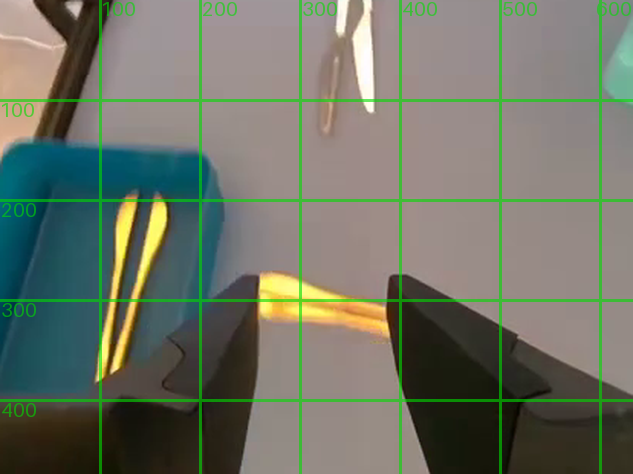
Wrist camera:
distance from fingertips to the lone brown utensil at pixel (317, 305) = 288 mm
